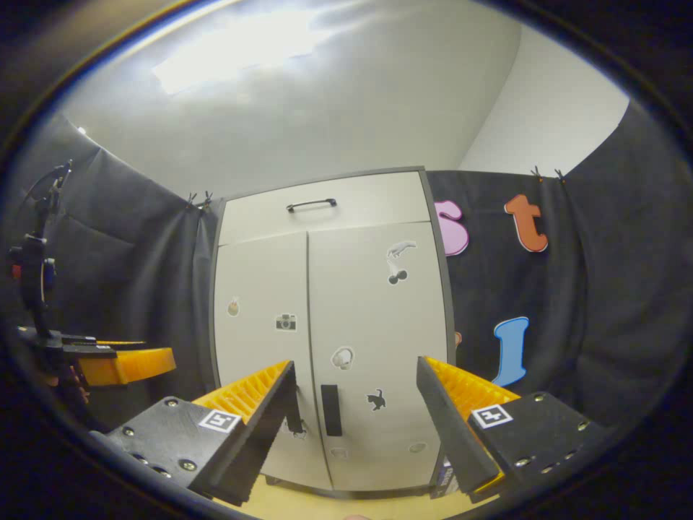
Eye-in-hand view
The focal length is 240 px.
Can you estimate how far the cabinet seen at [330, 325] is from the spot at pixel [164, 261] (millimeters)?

710 millimeters

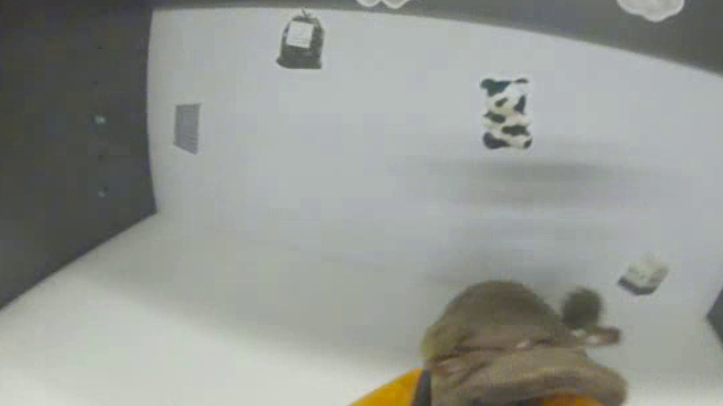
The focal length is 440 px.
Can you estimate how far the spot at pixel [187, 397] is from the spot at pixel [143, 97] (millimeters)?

264 millimeters

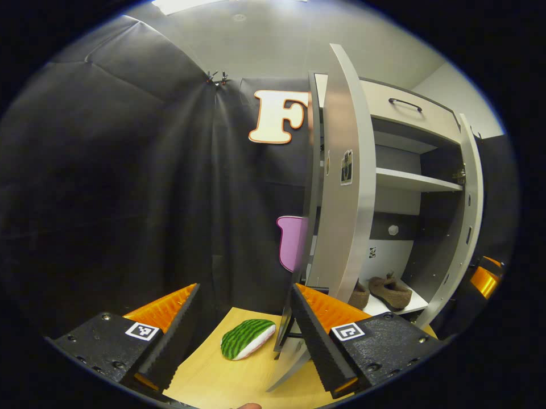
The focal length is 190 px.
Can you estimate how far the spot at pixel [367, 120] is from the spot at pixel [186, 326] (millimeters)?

234 millimeters

